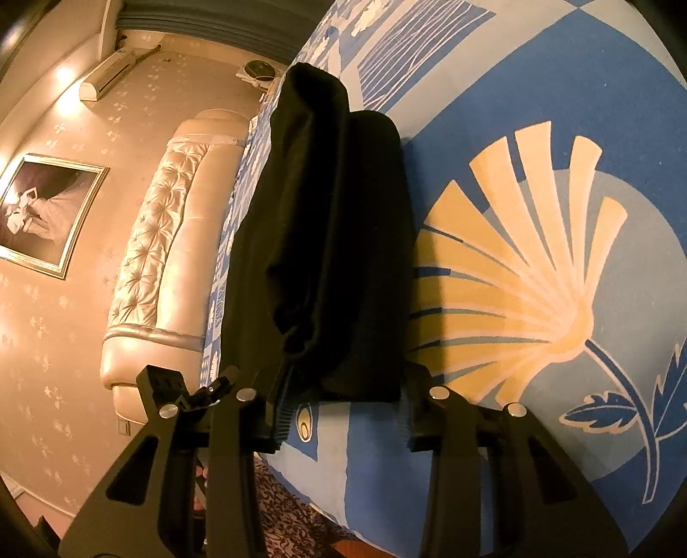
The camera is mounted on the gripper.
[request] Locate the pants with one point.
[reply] 335,241
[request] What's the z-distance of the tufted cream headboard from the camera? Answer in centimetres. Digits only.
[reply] 112.8
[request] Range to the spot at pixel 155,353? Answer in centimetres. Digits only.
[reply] 92.9
